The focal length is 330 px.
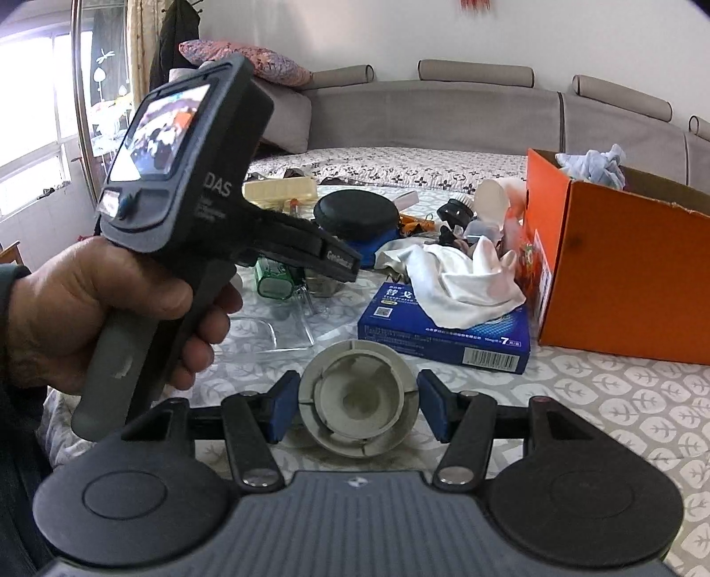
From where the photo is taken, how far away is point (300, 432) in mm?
121

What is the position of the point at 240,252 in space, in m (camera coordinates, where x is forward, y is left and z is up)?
(0.121, 0.047, 0.021)

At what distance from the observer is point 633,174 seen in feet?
0.641

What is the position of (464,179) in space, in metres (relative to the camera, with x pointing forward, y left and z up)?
(0.653, -0.219, 0.270)

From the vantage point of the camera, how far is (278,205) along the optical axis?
1.269 ft

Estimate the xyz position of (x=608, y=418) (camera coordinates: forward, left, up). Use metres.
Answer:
(0.111, -0.108, -0.050)

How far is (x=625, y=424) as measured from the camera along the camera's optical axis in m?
0.105

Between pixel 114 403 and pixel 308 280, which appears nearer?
pixel 114 403

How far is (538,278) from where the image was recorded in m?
0.166

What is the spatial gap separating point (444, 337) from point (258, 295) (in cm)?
12.8

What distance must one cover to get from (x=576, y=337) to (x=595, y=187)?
0.078m

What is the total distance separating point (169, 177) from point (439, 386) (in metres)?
0.103

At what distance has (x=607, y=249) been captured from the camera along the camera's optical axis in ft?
0.386

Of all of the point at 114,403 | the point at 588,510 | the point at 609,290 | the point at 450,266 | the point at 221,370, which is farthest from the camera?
the point at 450,266

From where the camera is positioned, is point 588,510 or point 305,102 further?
point 305,102

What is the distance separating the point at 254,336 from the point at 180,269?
0.265 ft

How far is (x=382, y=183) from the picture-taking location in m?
0.707

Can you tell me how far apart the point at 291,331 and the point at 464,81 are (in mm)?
1234

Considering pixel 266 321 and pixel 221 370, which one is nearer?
pixel 221 370

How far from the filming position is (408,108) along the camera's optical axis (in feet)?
3.628

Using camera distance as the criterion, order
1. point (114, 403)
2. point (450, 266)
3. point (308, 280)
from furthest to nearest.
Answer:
point (308, 280) → point (450, 266) → point (114, 403)

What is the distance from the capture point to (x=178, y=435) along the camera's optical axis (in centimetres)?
6.4

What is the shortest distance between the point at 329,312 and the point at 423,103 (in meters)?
1.199
